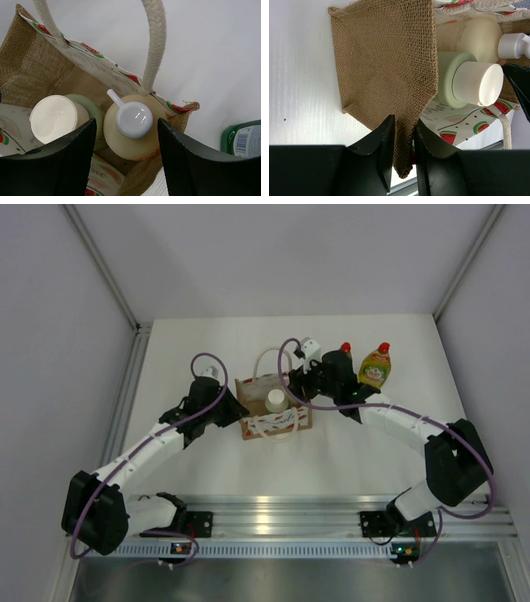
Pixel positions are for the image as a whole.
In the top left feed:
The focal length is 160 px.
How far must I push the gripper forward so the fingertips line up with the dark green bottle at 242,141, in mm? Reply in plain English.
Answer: Ignoring sideways offset, the dark green bottle at 242,141 is ahead of the fingertips along the gripper's axis by 20 mm.
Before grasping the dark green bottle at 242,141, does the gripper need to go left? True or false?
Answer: False
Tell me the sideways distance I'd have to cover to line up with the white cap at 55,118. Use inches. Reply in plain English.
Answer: Taken left-right from the claw, the white cap at 55,118 is located 2.5 in left.
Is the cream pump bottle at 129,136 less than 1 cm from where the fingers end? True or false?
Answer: False
